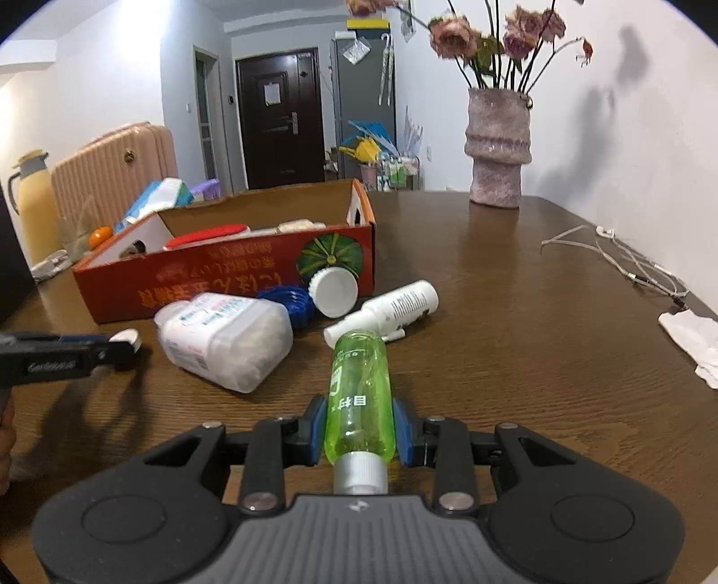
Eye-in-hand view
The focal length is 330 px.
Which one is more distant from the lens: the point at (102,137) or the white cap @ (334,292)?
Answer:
point at (102,137)
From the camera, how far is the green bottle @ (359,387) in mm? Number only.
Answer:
141
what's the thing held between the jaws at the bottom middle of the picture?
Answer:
it's a clear green bottle with a white cap.
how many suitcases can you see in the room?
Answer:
there is one suitcase.
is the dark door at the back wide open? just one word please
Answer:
no
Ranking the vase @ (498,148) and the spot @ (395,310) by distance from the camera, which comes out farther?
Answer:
vase
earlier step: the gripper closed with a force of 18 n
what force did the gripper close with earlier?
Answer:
18 n
